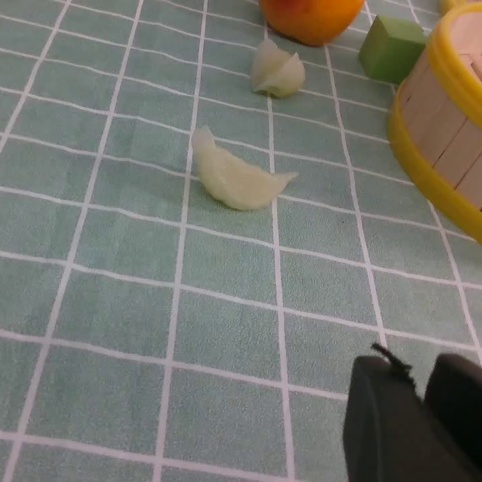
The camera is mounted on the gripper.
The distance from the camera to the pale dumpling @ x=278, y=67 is 16 inches.
